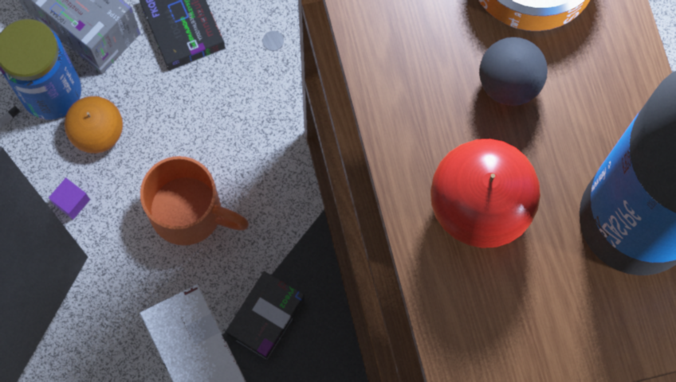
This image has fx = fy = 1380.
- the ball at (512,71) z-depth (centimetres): 86
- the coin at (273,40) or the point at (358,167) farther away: coin at (273,40)
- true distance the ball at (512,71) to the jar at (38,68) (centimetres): 65
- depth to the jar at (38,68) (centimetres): 137
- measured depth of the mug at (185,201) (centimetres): 147
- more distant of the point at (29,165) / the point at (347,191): point at (29,165)
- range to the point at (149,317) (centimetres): 115
